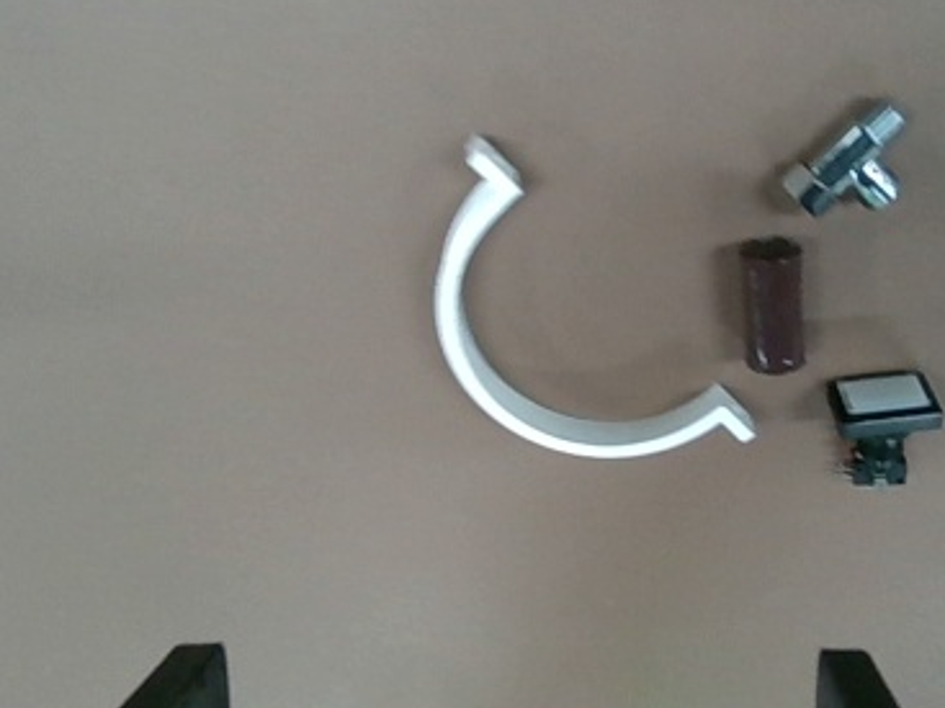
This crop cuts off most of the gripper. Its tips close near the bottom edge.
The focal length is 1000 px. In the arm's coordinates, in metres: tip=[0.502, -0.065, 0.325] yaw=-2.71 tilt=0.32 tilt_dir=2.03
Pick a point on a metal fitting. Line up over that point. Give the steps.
Metal fitting: at (848, 168)
Going straight down, the gripper lands at: (553, 182)
Error right in the image: about 0.133 m
Error up in the image: about 0.008 m
Image right, in the arm's axes = (cos(yaw), sin(yaw)) = (cos(-2.71), sin(-2.71)) = (-0.908, -0.418)
Image up, in the arm's axes = (-sin(yaw), cos(yaw)) = (0.418, -0.908)
Move = error right * image right + error up * image up = 0.133 * (-0.908, -0.418) + 0.008 * (0.418, -0.908) = (-0.117, -0.063) m
Goal = tip + move = (0.502, -0.065) + (-0.117, -0.063) = (0.385, -0.128) m
Length of the move = sqrt((-0.117)^2 + (-0.063)^2) = 0.133 m
Already lined up (within 0.02 m)? 0.133 >= 0.02, so no
